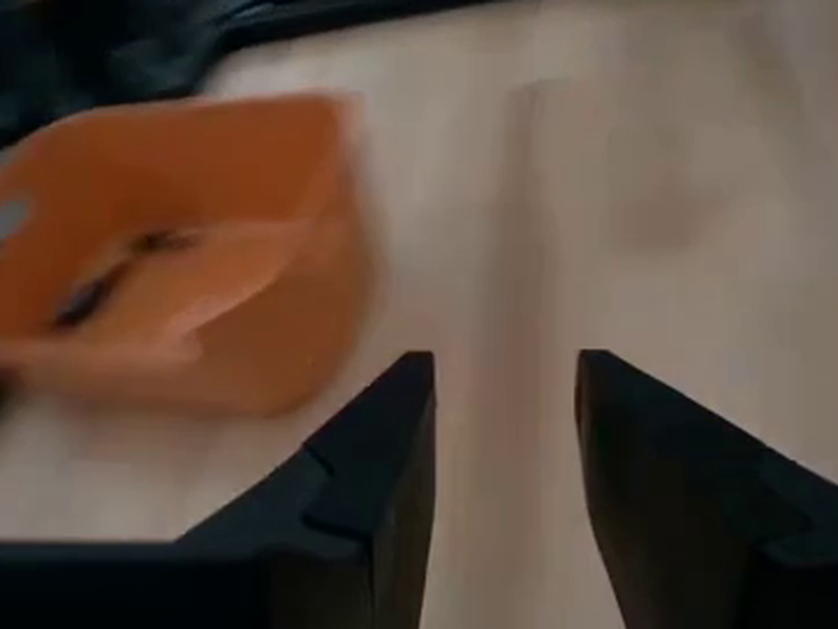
The orange bin at <218, 331> within 8 cm of the fingers' ends? Write 1 for yes and 0 for no.
Answer:
0
